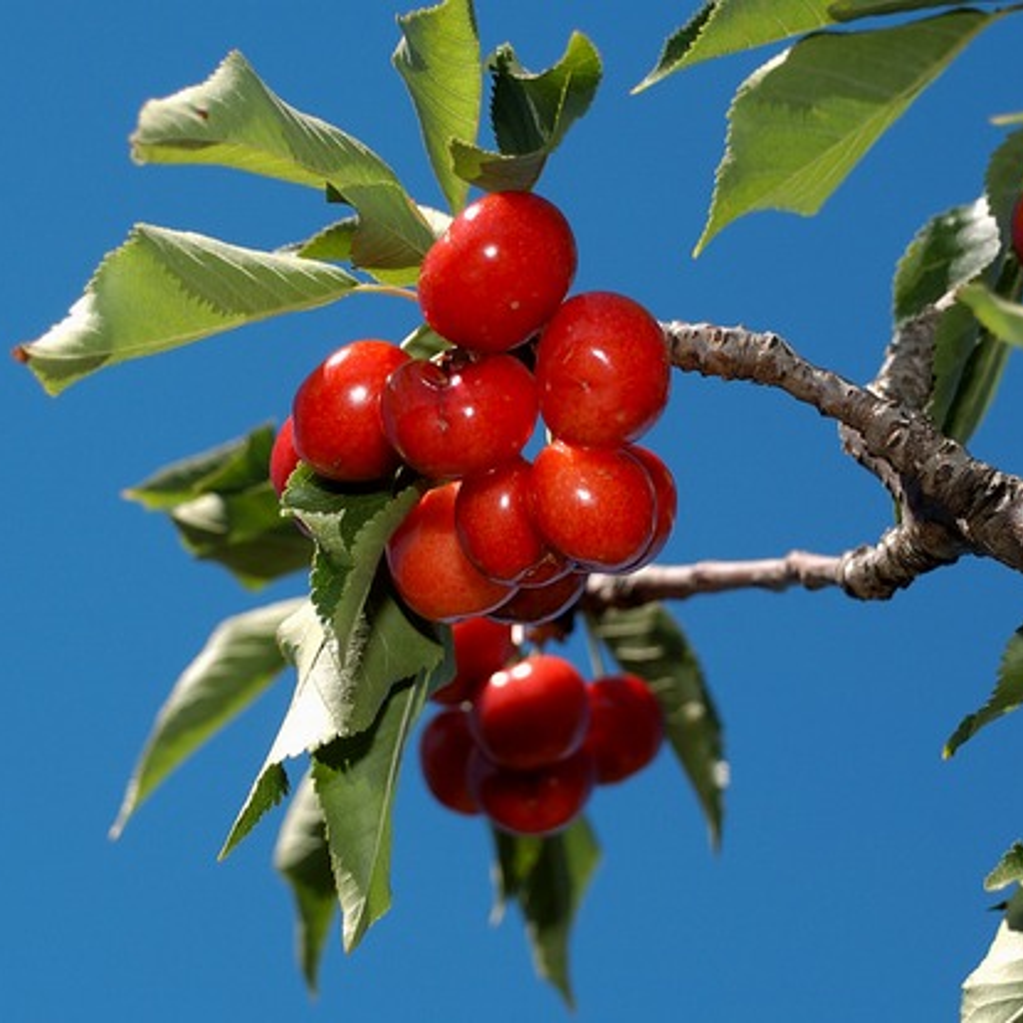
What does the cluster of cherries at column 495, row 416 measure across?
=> ~2.1 inches.
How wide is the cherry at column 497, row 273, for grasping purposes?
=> ~0.9 inches.
